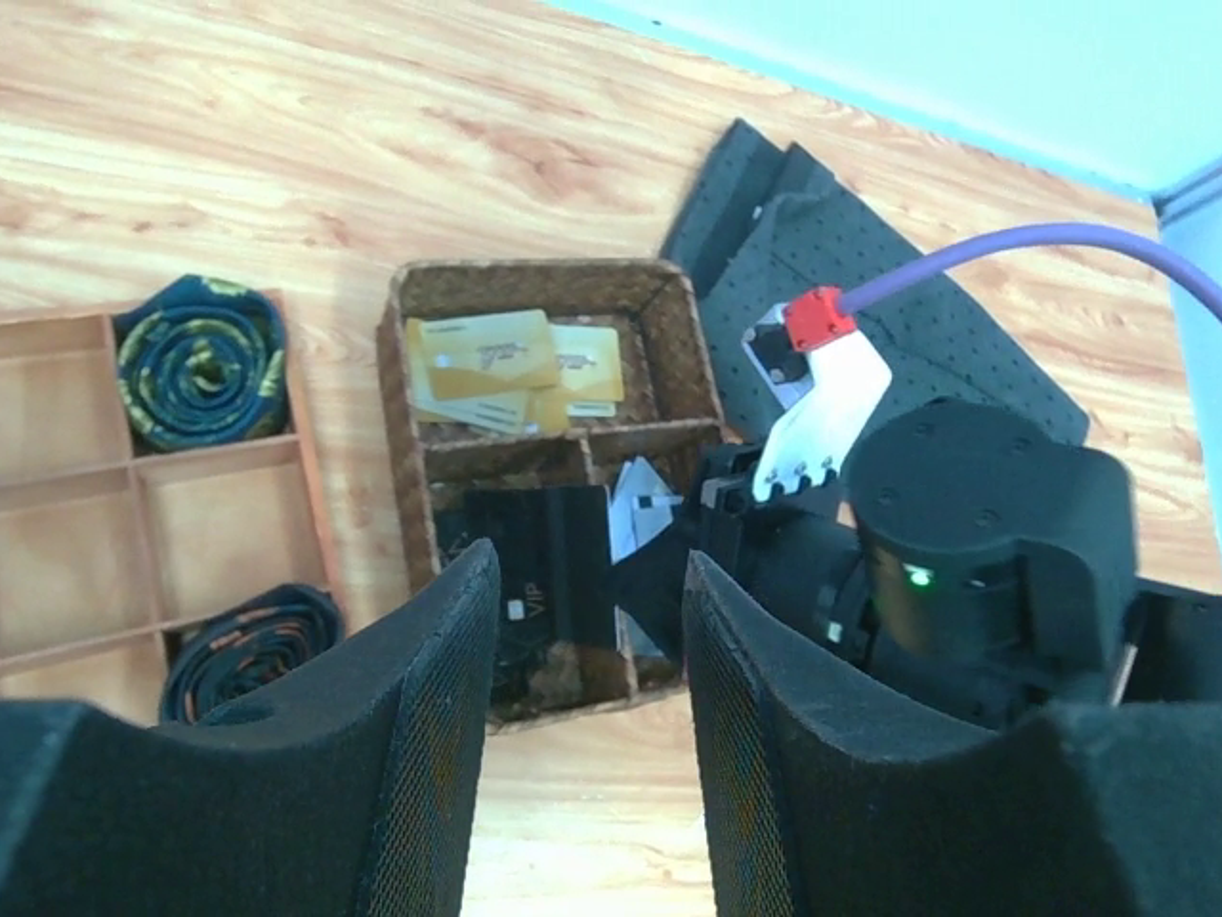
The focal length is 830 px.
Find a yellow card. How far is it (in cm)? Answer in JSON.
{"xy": [487, 352], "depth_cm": 53.8}
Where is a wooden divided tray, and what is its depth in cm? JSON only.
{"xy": [105, 543], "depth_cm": 43.6}
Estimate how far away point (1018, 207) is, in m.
0.788
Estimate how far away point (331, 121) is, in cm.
55.3
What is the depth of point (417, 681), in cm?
8.9
